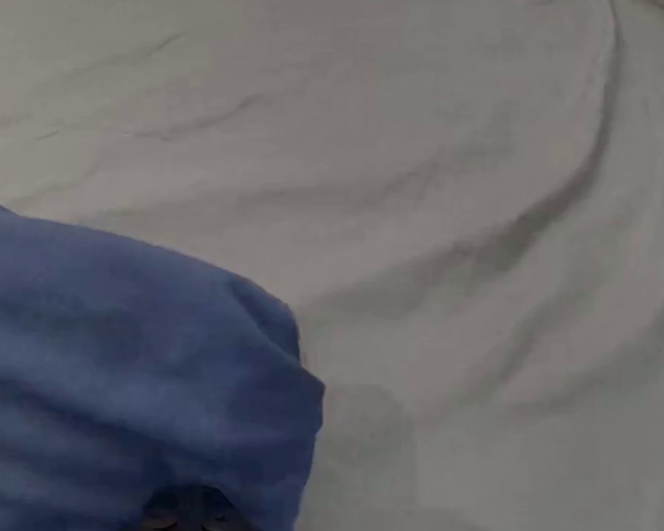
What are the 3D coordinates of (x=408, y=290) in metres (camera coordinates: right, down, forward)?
(0.032, 0.010, 0.176)

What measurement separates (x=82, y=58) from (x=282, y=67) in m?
0.175

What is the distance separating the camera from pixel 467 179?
0.718ft

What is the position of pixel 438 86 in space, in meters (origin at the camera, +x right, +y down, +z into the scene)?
(0.077, -0.117, 0.273)

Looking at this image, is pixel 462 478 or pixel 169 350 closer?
pixel 169 350

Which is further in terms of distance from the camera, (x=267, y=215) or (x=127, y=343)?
(x=267, y=215)

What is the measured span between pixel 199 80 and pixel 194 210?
12.2 cm

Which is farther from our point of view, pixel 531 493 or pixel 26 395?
pixel 531 493

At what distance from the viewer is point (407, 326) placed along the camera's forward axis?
0.166 meters

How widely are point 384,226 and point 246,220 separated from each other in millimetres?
62

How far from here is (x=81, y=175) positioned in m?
0.204

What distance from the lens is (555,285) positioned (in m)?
0.186

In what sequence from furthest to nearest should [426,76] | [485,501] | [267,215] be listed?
[426,76]
[267,215]
[485,501]

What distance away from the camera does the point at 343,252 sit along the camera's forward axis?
185mm

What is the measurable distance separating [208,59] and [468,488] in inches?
11.69

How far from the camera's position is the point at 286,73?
269mm

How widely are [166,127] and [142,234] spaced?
0.084 m

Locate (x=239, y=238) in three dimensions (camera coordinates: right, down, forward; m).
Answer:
(-0.040, -0.012, 0.184)

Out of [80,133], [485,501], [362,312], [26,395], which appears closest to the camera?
[26,395]

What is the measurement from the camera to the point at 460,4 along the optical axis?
1.236 feet

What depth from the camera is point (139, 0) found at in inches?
14.39

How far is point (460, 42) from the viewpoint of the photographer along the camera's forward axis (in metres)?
0.320

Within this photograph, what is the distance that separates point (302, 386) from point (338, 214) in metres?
0.103
